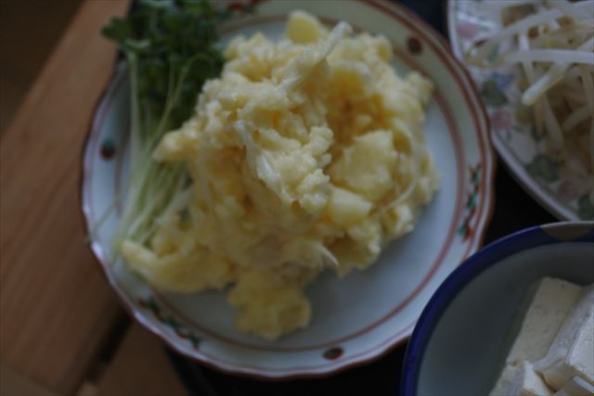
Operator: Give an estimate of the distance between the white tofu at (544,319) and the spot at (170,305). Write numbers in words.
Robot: Eighteen centimetres
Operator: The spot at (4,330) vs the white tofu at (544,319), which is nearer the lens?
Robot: The white tofu at (544,319)
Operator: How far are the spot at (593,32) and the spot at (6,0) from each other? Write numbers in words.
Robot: Twenty-eight centimetres
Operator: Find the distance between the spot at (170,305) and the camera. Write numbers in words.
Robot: Forty-five centimetres
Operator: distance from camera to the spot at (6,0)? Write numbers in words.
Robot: Forty-two centimetres
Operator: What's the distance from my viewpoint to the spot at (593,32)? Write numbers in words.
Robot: Forty-two centimetres
